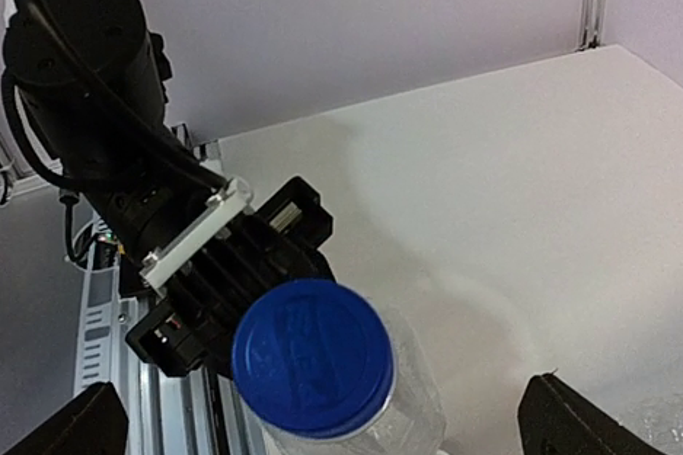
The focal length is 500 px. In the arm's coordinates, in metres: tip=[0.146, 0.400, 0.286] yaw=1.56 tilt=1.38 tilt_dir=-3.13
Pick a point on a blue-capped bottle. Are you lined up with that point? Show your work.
Blue-capped bottle: at (332, 372)
Going straight down, the gripper lands at: (322, 415)
Error right in the picture ≈ 0.005 m
Error up in the picture ≈ -0.001 m
Picture right, in the arm's axes = (cos(yaw), sin(yaw)) = (cos(1.56), sin(1.56)) = (0.011, 1.000)
Picture up, in the arm's axes = (-sin(yaw), cos(yaw)) = (-1.000, 0.011)
Move = error right × picture right + error up × picture up = 0.005 × (0.011, 1.000) + (-0.001) × (-1.000, 0.011) = (0.001, 0.005) m
New position = tip + move = (0.146, 0.400) + (0.001, 0.005) = (0.147, 0.405) m
Distance to move = √(0.001² + 0.005²) = 0.005 m
Lined up (within 0.02 m)? 0.005 < 0.02, so yes
